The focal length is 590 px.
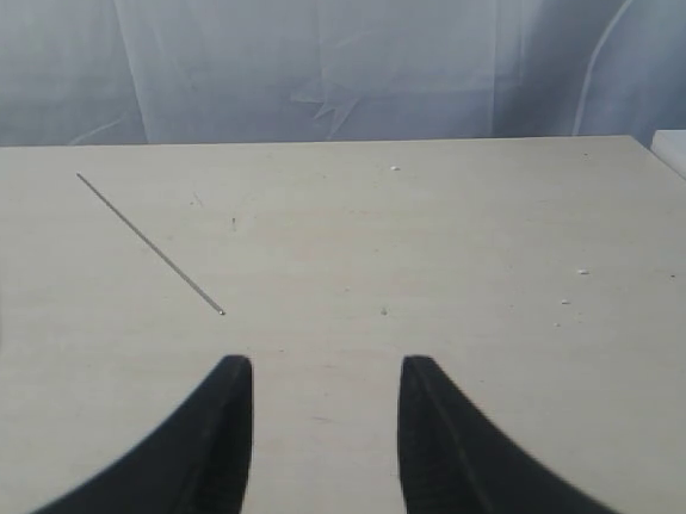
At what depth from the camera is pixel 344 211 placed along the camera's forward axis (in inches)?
21.35

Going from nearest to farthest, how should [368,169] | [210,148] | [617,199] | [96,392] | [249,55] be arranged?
[96,392]
[617,199]
[368,169]
[210,148]
[249,55]

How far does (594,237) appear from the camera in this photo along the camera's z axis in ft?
1.66

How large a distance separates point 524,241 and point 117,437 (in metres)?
0.35

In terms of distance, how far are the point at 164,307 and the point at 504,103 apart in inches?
20.41

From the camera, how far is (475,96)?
74.1cm

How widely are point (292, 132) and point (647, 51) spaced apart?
44.3 cm

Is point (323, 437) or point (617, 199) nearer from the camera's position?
point (323, 437)

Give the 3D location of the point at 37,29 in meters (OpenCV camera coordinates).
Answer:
(-0.355, -0.265, 0.677)

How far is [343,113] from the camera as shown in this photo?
0.75 meters

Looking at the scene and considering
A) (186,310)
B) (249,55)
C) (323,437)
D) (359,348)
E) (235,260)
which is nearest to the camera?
(323,437)

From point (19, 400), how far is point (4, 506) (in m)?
0.07

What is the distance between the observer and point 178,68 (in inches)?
27.72

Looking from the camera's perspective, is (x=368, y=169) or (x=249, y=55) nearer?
(x=368, y=169)

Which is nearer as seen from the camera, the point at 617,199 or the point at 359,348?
the point at 359,348

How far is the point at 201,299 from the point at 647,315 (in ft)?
1.04

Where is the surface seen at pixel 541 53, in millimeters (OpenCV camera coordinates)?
(240, -248, 718)

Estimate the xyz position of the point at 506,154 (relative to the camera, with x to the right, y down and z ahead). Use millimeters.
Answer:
(179, -112, 646)

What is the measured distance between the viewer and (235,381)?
4.02 inches

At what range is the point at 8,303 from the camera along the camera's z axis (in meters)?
0.42

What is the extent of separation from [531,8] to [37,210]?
22.76 inches

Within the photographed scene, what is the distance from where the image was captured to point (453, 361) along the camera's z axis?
38.3 centimetres

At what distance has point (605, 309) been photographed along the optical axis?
42.9 cm
